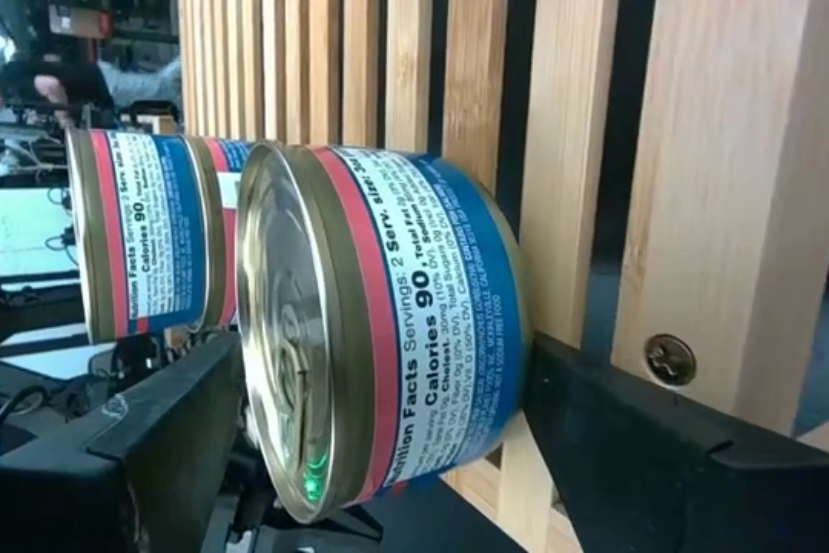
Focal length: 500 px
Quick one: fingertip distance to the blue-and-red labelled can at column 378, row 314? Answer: 2.4cm
